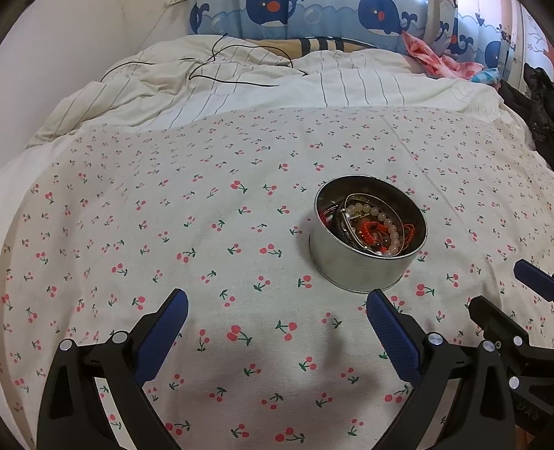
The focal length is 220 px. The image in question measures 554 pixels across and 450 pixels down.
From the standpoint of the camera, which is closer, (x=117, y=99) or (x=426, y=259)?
(x=426, y=259)

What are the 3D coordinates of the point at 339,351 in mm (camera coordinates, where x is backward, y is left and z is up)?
(-133, -44, -88)

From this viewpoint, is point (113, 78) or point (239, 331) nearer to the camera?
point (239, 331)

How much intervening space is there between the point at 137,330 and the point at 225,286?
0.11 metres

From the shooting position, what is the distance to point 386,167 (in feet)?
0.87

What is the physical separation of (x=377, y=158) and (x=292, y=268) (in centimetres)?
20.7

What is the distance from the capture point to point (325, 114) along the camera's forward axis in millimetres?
369

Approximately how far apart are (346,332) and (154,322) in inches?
5.00

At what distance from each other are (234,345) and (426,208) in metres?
0.24

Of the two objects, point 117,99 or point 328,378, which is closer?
point 328,378

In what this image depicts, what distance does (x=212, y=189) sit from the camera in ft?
0.78

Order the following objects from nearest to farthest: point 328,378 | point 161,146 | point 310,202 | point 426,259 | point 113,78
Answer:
1. point 328,378
2. point 426,259
3. point 310,202
4. point 161,146
5. point 113,78

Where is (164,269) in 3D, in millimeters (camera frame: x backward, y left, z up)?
(-185, 105, -41)

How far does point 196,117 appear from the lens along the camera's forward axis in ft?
1.39

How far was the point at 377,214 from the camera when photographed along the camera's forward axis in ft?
0.62

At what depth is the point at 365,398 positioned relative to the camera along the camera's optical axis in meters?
0.11

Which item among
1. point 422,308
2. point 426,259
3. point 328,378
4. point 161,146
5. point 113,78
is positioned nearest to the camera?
point 328,378

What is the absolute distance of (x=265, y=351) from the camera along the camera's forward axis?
0.14m

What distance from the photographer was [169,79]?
50.1 cm

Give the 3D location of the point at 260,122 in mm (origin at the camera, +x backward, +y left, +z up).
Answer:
(-374, 30, 187)

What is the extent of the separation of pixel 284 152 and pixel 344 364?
0.830ft

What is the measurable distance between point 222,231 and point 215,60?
2.258 feet

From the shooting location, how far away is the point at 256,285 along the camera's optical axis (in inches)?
6.74
